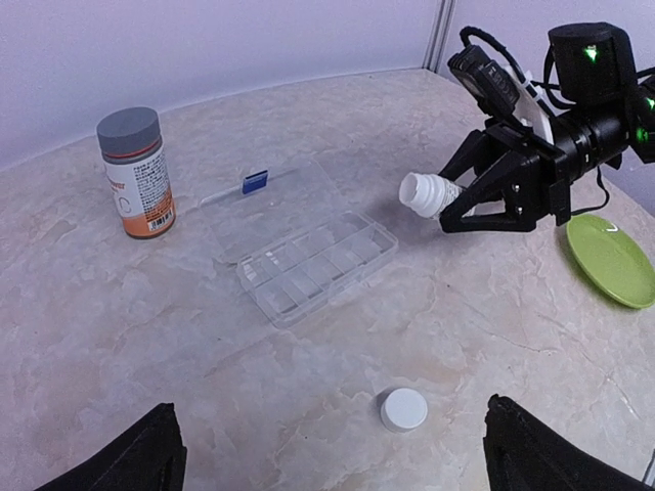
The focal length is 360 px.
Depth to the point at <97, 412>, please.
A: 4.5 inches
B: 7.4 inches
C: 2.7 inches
B

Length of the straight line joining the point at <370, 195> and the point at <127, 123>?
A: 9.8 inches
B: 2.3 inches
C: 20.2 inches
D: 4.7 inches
A

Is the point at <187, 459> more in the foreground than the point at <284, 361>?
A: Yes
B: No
A

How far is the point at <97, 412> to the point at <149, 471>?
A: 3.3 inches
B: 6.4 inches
B

